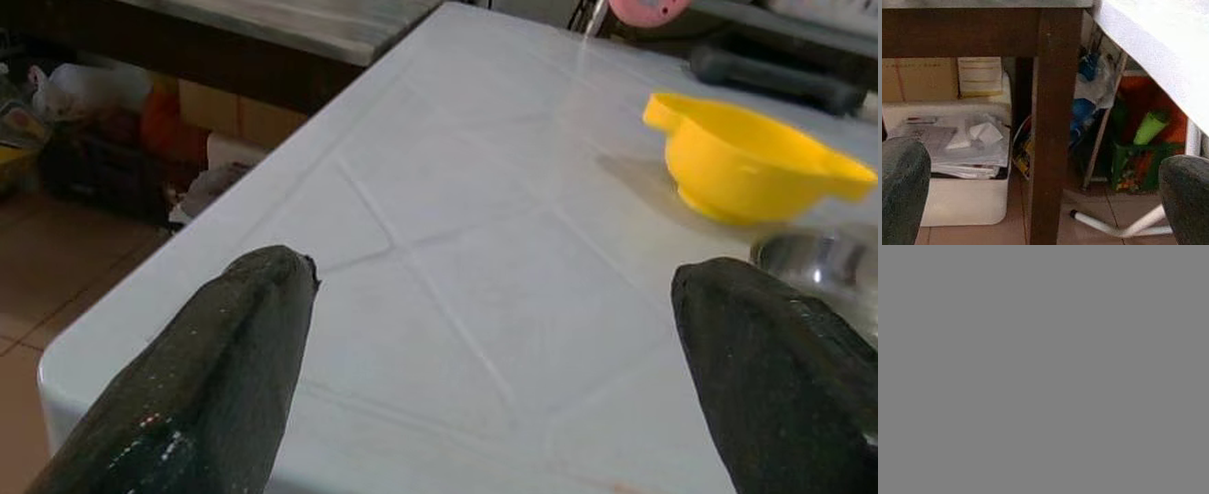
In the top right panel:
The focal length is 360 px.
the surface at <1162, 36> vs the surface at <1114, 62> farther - The surface at <1114, 62>
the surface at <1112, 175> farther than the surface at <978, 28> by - 63.0cm
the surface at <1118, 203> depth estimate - 114.3cm
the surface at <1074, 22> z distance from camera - 50.3cm
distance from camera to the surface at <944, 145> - 91.4cm
